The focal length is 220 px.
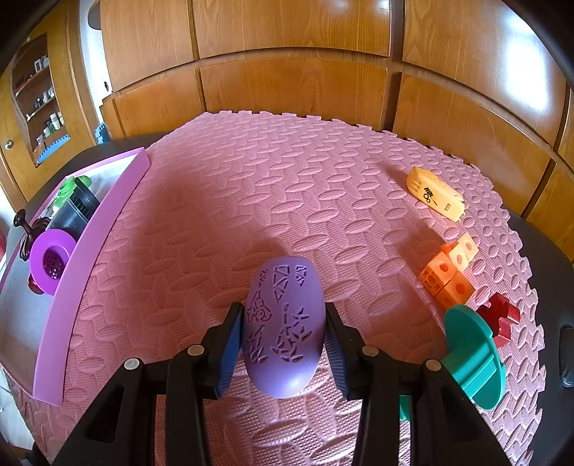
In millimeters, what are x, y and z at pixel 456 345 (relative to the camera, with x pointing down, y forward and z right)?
(56, 91, 103)

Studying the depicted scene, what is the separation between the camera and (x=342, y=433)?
0.268 feet

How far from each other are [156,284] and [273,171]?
0.157m

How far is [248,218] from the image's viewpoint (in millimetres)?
178

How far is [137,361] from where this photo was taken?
6.3 centimetres

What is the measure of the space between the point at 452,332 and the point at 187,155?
0.332 m

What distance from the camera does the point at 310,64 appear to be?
0.886 feet

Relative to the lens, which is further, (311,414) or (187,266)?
(187,266)

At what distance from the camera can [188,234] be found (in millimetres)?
169

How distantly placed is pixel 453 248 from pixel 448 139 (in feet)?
0.954

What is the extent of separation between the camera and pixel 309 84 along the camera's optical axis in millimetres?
302

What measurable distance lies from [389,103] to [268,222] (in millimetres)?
308

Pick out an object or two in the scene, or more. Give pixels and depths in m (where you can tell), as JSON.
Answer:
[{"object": "tray", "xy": [90, 244]}, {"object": "purple egg-shaped shell", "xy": [283, 323], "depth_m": 0.095}, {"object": "red block", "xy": [500, 317]}, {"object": "pink foam mat", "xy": [287, 186], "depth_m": 0.204}, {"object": "teal spool", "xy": [474, 355]}]

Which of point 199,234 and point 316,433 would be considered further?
point 199,234

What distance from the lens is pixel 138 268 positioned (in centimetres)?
14.7

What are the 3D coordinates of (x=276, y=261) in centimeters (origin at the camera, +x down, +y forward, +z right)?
(0.6, 11.7, -0.3)

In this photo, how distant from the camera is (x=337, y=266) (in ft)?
0.485

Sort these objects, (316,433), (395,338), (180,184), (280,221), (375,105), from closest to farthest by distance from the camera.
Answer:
(316,433), (395,338), (280,221), (180,184), (375,105)
